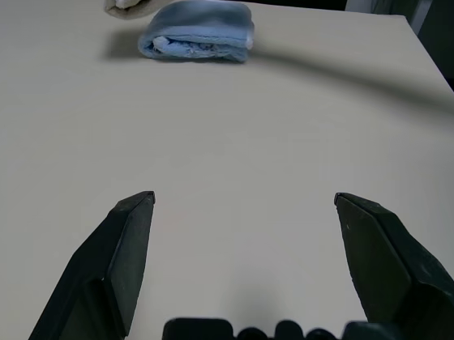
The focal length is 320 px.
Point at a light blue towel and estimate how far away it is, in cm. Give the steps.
Location: (194, 27)
Endpoints: (147, 27), (252, 31)
Span in pixels = sqrt((252 - 147)^2 + (31 - 27)^2) = 105 px
Real span: about 14.8 cm
Distance from the camera = focal length * real span / span in pixels = 320 * 14.8 / 105 = 45.1 cm
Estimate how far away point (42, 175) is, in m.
0.254
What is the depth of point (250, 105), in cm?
35.9
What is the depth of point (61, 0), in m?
0.650
